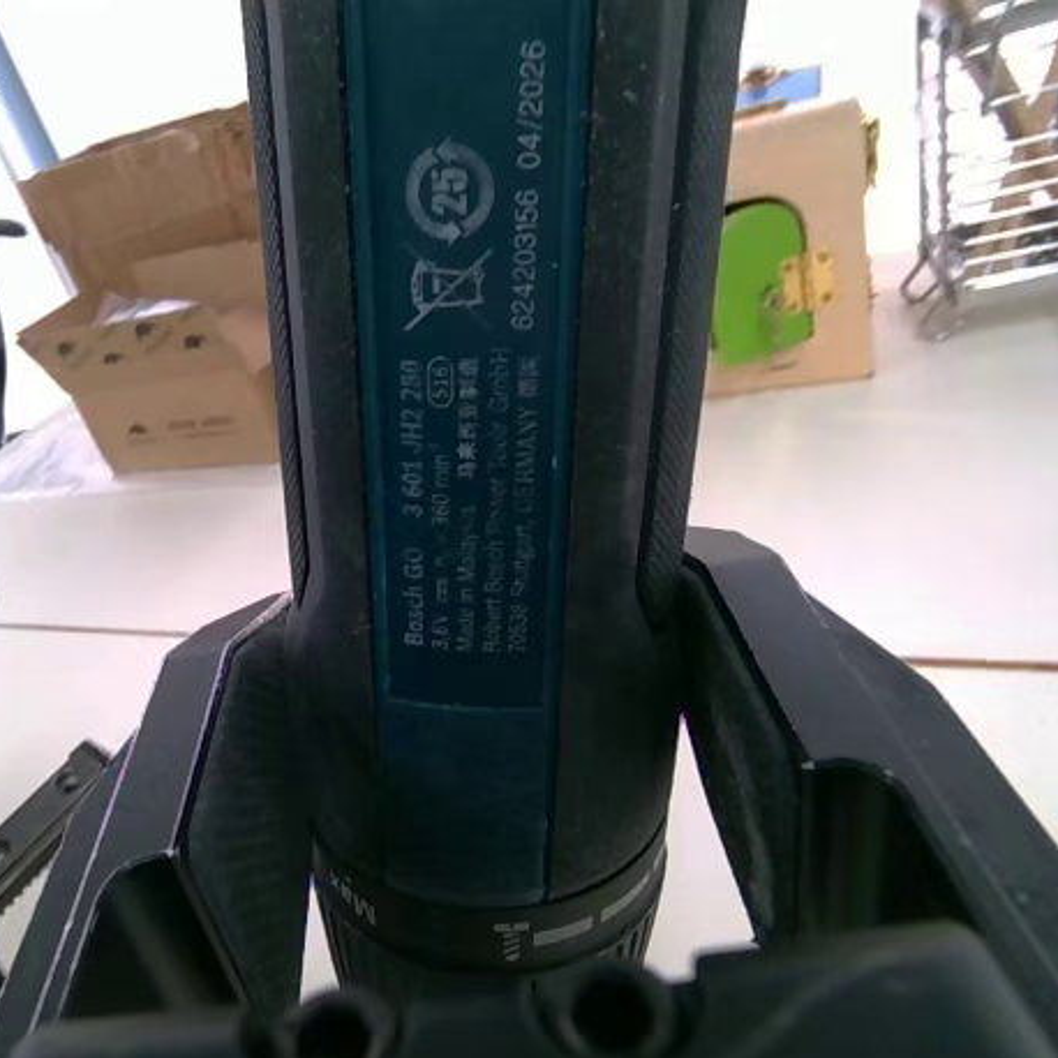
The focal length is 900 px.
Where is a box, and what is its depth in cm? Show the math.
Position in the image: (793, 299)
Endpoints: (790, 98), (790, 384)
Apparent span = 384 - 98 = 286 px
True span: about 12.5 cm
Depth = focal length * true span / apparent span = 900 * 12.5 / 286 = 39.3 cm
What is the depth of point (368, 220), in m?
0.06
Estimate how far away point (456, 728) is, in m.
0.07
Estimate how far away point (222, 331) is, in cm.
52.1
